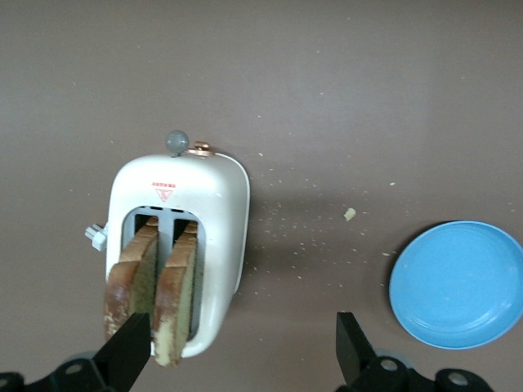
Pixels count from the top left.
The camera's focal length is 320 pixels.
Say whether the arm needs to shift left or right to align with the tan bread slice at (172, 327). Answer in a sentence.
In this image, the tan bread slice at (172, 327) sits on the gripper's left.

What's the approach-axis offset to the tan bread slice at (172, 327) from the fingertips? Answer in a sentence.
The fingertips would draw level with the tan bread slice at (172, 327) after a forward move of 9.1 cm.

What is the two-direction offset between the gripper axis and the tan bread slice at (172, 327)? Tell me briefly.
Shift 6.6 cm to the left and 5.1 cm down.

